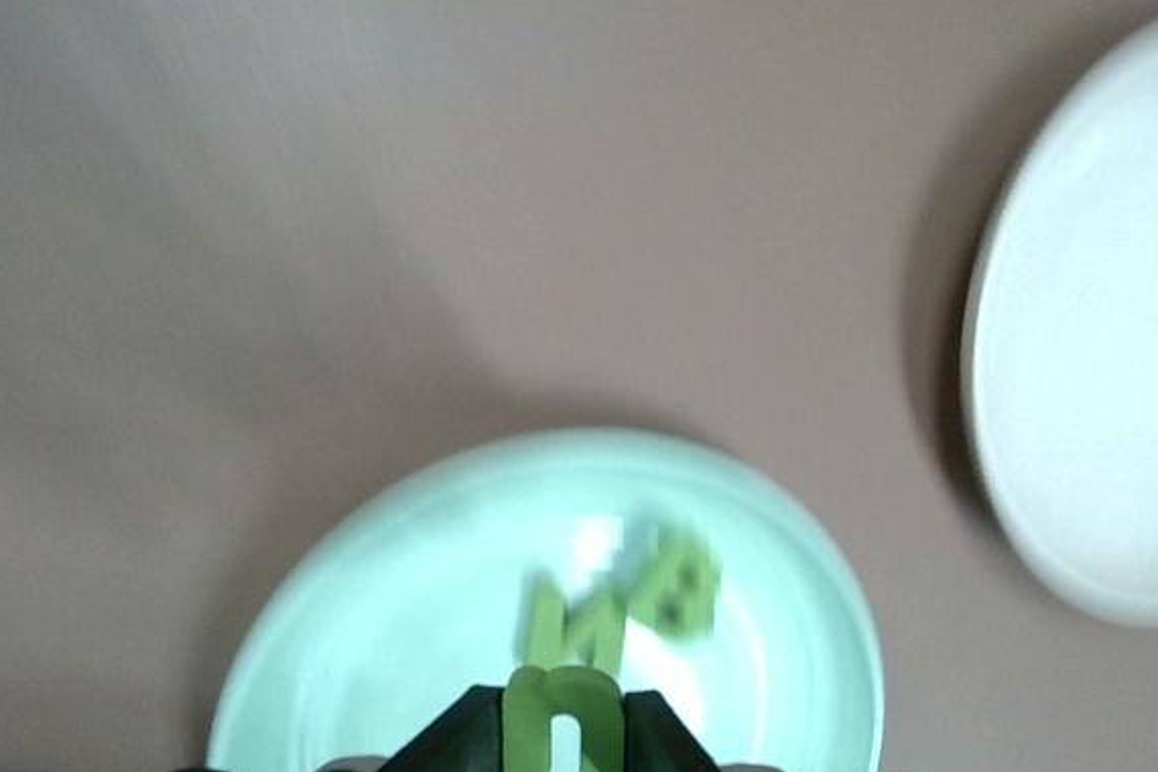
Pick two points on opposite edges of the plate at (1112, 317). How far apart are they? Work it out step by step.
Actual span ≈ 19.9 cm
Opposite edges: (1111, 53), (1111, 618)
Span in pixels = 618 − 53 = 565 px
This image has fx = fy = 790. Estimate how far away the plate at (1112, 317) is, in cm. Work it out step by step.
Depth = focal length × actual span / span in pixels = 790 × 19.9 / 565 = 27.8 cm
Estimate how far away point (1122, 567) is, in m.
0.297
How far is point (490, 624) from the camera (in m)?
0.238
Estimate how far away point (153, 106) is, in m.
0.195
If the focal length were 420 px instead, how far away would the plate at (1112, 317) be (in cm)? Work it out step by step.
Depth = focal length × actual span / span in pixels = 420 × 19.9 / 565 = 14.8 cm
